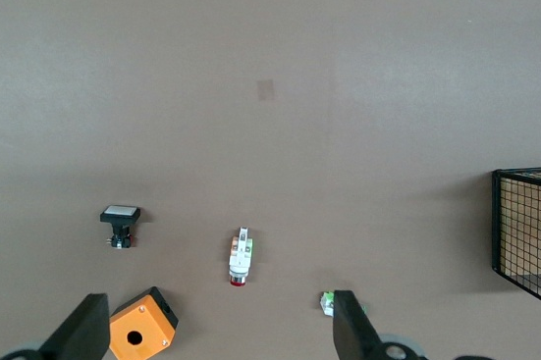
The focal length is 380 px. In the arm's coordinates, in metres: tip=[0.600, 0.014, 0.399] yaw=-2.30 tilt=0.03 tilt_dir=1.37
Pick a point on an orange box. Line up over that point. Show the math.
Orange box: at (142, 325)
Where the gripper would land: (247, 171)
Offset right in the image ≈ -0.149 m
Offset up in the image ≈ -0.206 m
Image right, in the arm's axes = (cos(yaw), sin(yaw)) = (cos(-2.30), sin(-2.30)) = (-0.666, -0.746)
Image up, in the arm's axes = (-sin(yaw), cos(yaw)) = (0.746, -0.666)
Move = offset right × image right + offset up × image up = -0.149 × (-0.666, -0.746) + (-0.206) × (0.746, -0.666) = (-0.054, 0.248) m
New position = tip + move = (0.600, 0.014) + (-0.054, 0.248) = (0.546, 0.262) m
Length of the move = √((-0.054)² + 0.248²) = 0.254 m
Lined up already (within 0.02 m)? 0.254 ≥ 0.02, so no
